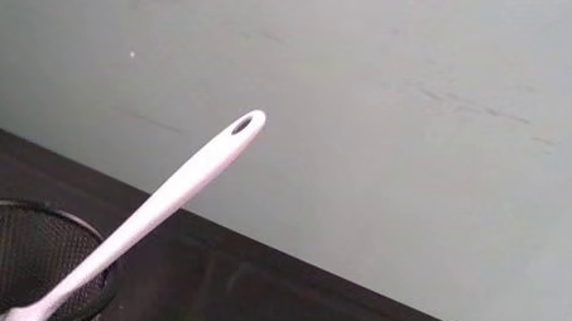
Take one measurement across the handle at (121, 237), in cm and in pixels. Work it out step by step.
Real size ≈ 13.1 cm
Opposite edges: (33, 313), (264, 115)
Size in pixels = sqrt((264 - 33)^2 + (313 - 115)^2) = 304 px
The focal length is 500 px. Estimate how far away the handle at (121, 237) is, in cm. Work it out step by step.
Depth = focal length * real size / size in pixels = 500 * 13.1 / 304 = 21.5 cm
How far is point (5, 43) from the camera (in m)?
0.820
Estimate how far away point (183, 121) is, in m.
0.776
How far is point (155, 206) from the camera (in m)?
0.203
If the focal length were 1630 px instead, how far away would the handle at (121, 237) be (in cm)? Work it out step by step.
Depth = focal length * real size / size in pixels = 1630 * 13.1 / 304 = 70.2 cm
